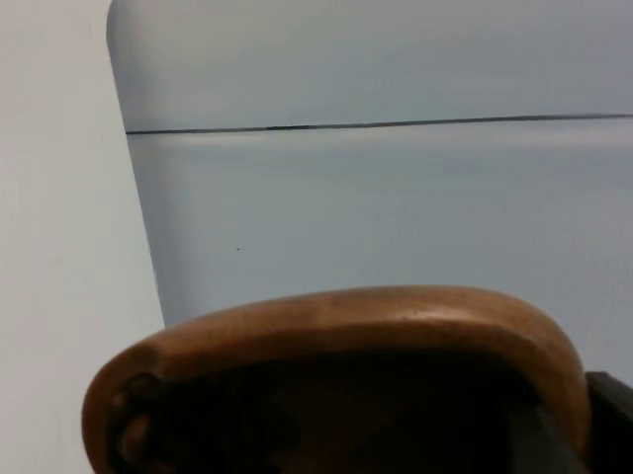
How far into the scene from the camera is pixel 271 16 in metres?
0.484

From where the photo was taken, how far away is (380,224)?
527 millimetres

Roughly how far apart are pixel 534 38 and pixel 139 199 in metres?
0.378

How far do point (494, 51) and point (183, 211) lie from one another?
30.8 cm

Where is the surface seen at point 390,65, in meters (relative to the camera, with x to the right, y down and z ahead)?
(0.060, -0.152, 0.487)

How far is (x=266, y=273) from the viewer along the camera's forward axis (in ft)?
1.867

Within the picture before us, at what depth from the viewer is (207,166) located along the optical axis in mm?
552

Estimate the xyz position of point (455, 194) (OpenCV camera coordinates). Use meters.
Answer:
(0.118, -0.051, 0.508)

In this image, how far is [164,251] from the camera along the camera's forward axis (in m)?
0.603

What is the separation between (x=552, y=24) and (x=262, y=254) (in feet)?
1.003

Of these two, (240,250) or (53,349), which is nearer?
(53,349)

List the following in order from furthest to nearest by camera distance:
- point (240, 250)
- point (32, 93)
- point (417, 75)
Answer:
point (240, 250) → point (417, 75) → point (32, 93)

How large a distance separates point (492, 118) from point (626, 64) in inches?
4.03

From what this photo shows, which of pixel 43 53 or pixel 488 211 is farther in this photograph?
pixel 488 211

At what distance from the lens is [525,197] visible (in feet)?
1.634

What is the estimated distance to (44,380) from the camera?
460mm

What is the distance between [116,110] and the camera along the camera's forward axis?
1.719 feet

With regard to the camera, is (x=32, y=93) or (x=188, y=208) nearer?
(x=32, y=93)

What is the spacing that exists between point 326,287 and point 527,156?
0.674 ft

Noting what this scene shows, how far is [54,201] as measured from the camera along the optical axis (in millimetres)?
463

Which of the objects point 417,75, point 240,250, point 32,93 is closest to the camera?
point 32,93

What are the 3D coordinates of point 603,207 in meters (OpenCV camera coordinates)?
(0.231, -0.037, 0.487)

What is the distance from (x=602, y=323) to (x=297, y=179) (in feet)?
0.943
